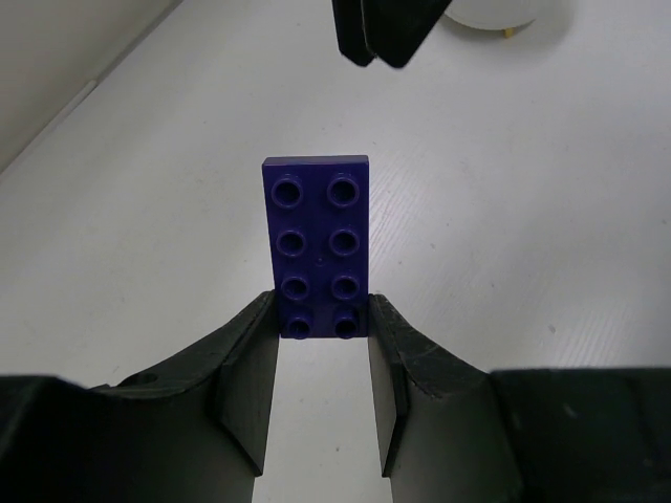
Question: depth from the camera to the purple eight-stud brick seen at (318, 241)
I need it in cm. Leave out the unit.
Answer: 12.7

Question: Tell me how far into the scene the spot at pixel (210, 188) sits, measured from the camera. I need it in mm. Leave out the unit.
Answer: 434

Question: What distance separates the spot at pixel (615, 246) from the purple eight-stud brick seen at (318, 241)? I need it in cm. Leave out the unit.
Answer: 35.1

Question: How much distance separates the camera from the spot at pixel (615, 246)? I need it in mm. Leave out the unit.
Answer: 367

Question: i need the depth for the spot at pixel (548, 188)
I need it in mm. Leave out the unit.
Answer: 394

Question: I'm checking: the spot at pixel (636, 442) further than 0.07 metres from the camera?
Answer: no

